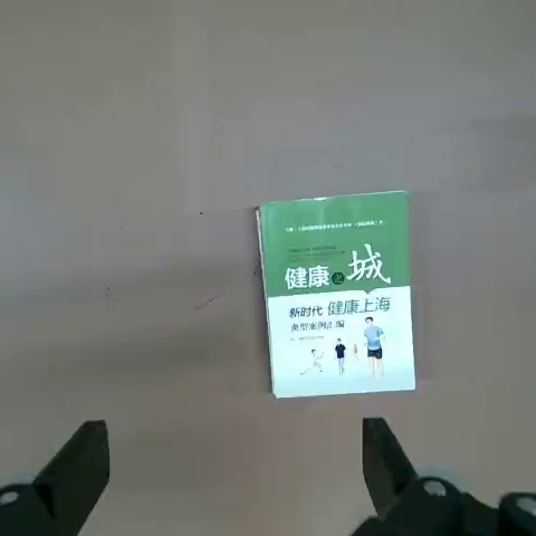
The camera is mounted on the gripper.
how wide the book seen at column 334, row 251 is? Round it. about 0.17 meters
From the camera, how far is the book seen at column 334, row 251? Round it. about 0.51 meters
